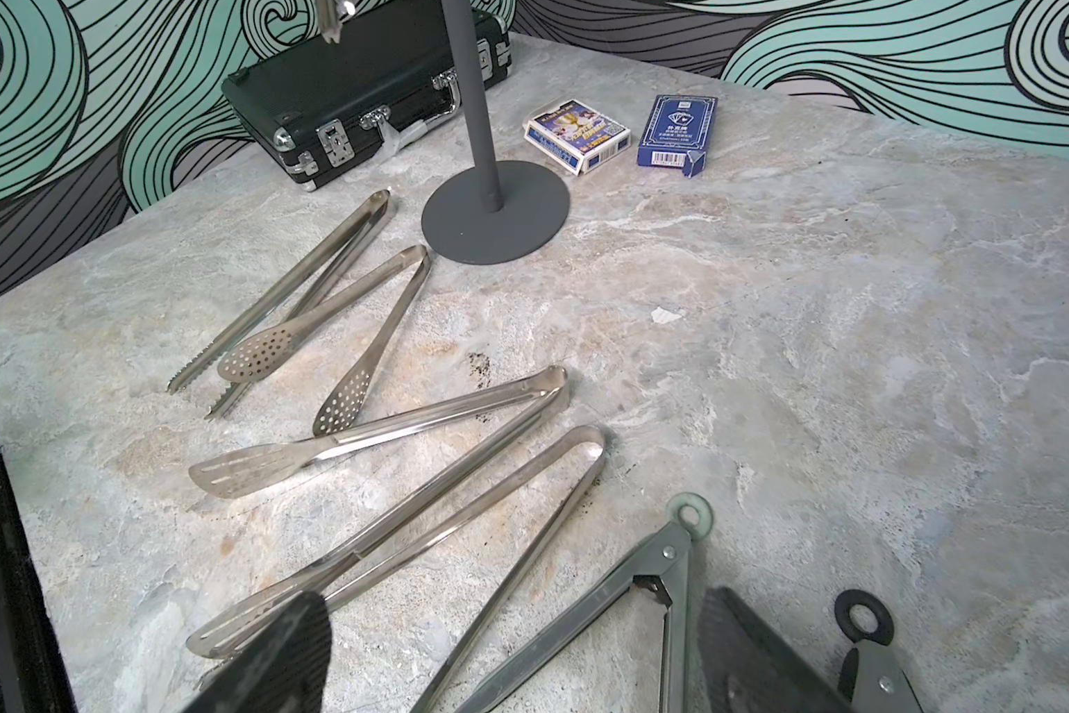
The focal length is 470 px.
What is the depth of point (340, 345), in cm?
38.9
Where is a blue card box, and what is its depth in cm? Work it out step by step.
Location: (678, 130)
Edge pixels: (646, 126), (710, 139)
Size in the image = √((710 − 646)² + (139 − 126)²) = 65 px
True size ≈ 6.2 cm
Depth = focal length × true size ÷ size in the image = 470 × 6.2 ÷ 65 = 44.8 cm
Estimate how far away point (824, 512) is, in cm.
26.1
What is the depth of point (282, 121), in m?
0.494
